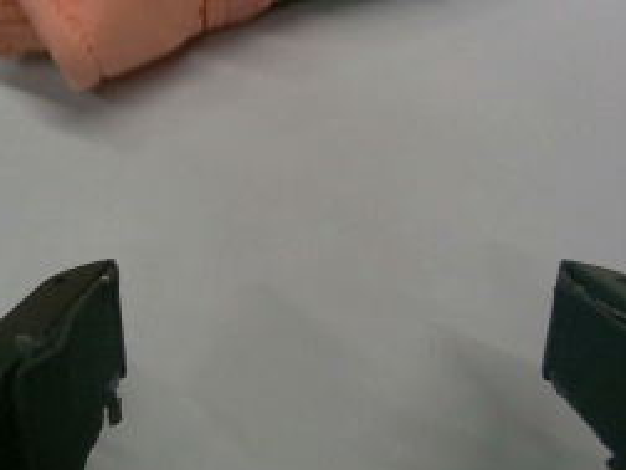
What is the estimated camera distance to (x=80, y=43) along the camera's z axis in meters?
0.14

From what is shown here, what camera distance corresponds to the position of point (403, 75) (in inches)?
6.42

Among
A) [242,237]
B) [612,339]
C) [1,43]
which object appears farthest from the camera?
[1,43]

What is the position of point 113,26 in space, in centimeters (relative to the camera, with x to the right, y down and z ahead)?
(-5.3, -5.5, 14.3)

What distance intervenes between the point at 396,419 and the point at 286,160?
0.07 m

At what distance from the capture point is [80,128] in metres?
0.15

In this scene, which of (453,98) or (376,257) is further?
(453,98)

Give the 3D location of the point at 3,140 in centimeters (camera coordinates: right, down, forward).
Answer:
(-9.0, -2.7, 15.3)

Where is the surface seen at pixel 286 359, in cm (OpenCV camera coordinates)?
(-0.6, 2.8, 12.1)

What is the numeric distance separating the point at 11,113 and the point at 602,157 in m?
0.17

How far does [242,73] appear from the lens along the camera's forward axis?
0.17 metres

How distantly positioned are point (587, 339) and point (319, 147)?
0.09 m

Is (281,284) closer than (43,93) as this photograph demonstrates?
Yes

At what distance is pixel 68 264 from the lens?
133 millimetres

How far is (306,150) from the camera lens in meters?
0.15

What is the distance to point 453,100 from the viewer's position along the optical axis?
15.8 cm

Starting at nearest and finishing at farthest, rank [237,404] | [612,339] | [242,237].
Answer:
[612,339], [237,404], [242,237]

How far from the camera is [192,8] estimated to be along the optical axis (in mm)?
155

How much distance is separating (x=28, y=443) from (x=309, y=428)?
0.06 m

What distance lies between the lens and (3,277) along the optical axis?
0.13 metres

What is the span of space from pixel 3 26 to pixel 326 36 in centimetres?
9.5

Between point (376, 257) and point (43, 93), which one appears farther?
point (43, 93)
